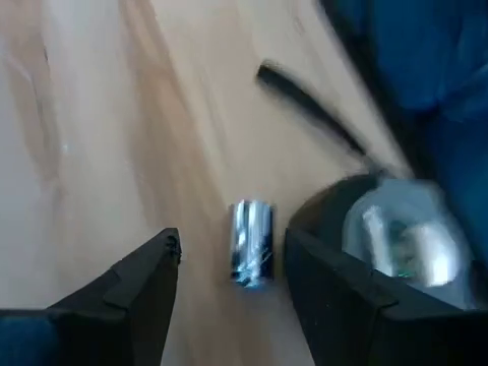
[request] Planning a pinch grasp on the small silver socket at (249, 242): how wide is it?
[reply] Close to 1.4 centimetres.
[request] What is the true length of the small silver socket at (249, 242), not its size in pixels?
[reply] Approximately 2.9 centimetres.
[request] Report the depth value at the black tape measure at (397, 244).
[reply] Depth: 10.4 centimetres.
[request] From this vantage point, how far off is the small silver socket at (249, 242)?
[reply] Approximately 11.1 centimetres.
